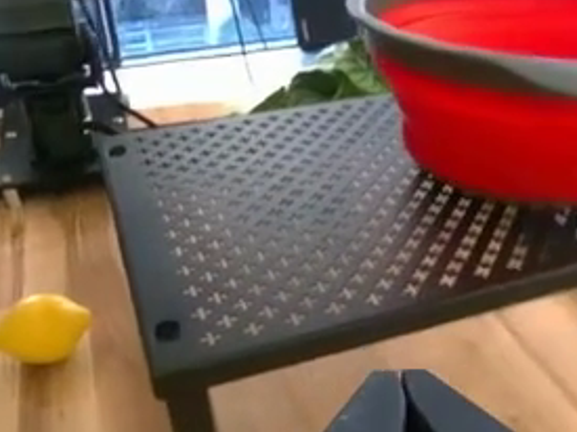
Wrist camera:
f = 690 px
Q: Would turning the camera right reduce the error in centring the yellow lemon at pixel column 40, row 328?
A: no
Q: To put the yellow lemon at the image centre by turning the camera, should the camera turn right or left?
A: left
